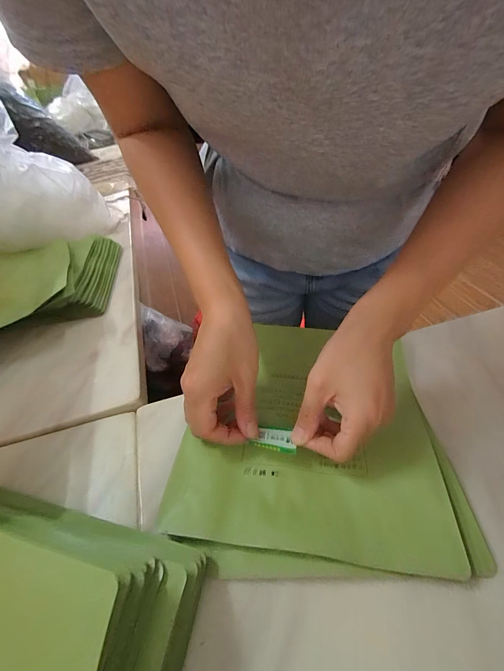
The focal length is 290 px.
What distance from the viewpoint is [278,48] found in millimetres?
149

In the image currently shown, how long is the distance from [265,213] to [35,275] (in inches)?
14.64

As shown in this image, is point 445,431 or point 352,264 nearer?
point 445,431

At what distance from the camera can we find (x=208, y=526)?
0.719 feet

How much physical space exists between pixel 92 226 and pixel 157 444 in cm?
52.5

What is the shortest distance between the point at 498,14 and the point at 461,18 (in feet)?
0.050

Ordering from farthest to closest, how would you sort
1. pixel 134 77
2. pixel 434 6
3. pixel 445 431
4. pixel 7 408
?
1. pixel 7 408
2. pixel 445 431
3. pixel 134 77
4. pixel 434 6

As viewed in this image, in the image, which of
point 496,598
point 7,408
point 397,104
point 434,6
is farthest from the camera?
point 7,408

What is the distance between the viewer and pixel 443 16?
0.444 ft

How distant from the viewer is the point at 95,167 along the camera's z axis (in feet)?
3.495

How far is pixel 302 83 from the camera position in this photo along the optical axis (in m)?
0.163

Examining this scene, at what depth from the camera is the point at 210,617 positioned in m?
0.196

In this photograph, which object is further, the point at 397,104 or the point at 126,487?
the point at 126,487

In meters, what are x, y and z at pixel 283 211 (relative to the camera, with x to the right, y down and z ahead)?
(0.035, -0.137, 0.324)

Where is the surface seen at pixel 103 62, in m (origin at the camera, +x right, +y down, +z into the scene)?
(-0.111, -0.204, 0.218)

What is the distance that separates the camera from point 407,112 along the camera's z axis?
0.176 m

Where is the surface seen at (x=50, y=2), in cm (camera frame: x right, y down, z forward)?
(-12.6, -20.8, 18.3)

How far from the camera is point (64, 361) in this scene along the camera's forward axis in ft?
1.225

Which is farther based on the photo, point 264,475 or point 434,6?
point 264,475

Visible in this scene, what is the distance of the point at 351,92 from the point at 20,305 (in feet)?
1.445

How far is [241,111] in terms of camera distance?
0.633 ft

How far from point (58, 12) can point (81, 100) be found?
5.184 feet

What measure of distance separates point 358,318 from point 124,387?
26.4cm
